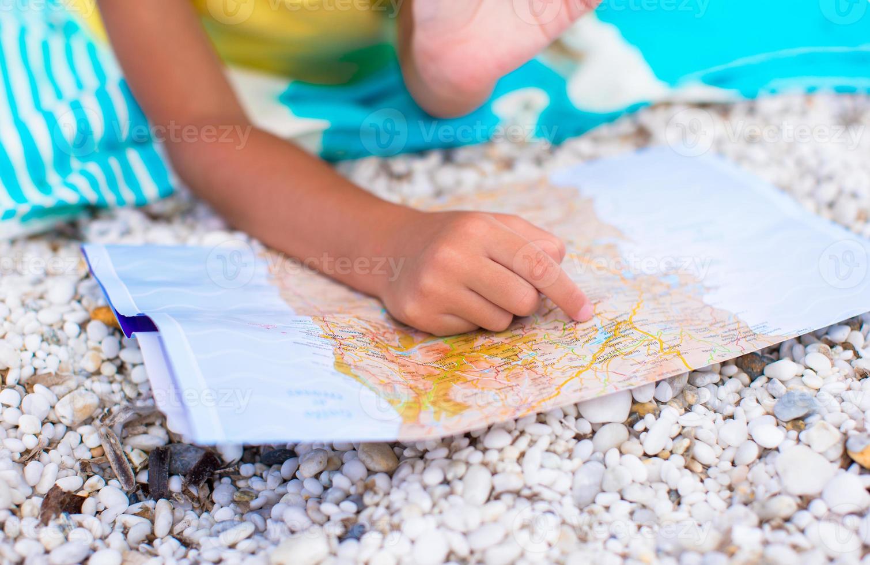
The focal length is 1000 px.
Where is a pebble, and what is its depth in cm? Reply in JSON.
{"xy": [803, 470], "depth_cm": 57.4}
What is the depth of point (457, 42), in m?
0.80
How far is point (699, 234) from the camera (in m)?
0.76
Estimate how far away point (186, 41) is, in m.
0.83
